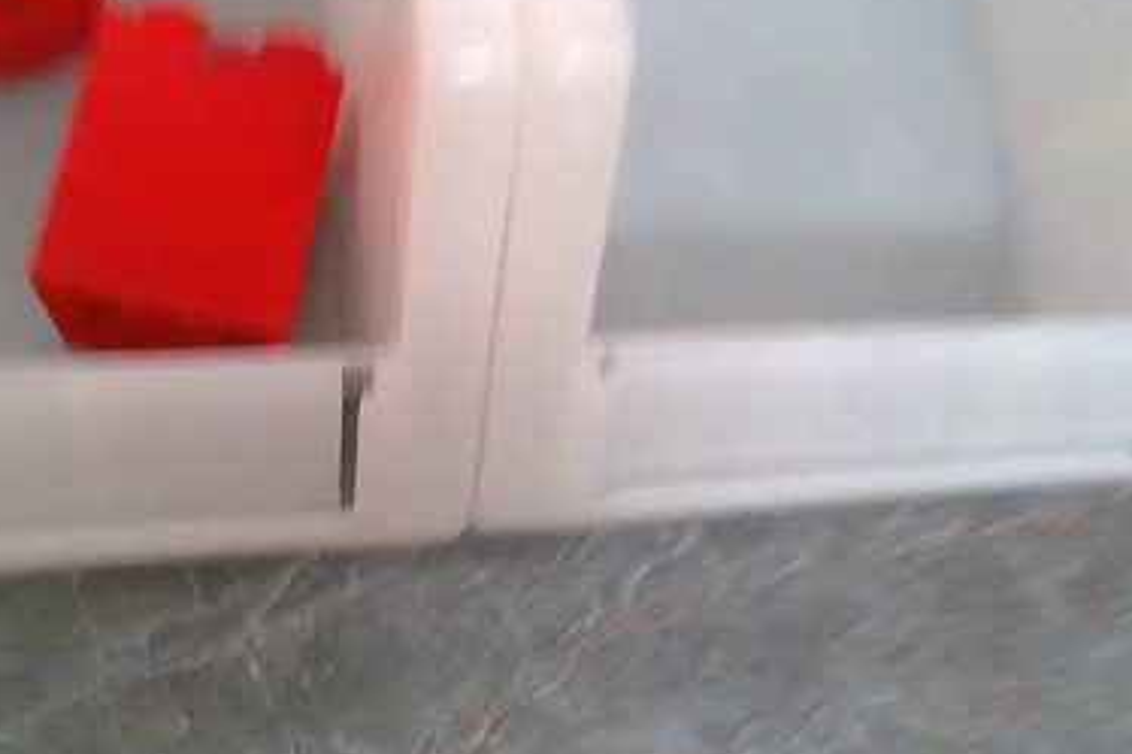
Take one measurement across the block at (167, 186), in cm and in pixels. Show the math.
Actual span ≈ 3.2 cm
Edges: (62, 162), (315, 220)
Apparent span = √((315 − 62)² + (220 − 162)²) = 260 px
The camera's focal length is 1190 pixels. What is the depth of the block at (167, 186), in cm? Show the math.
Depth = focal length × actual span / apparent span = 1190 × 3.2 / 260 = 14.6 cm
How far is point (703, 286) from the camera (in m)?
0.198
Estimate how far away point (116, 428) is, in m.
0.133
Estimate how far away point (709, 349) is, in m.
0.148
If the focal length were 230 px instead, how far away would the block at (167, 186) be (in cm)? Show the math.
Depth = focal length × actual span / apparent span = 230 × 3.2 / 260 = 2.8 cm
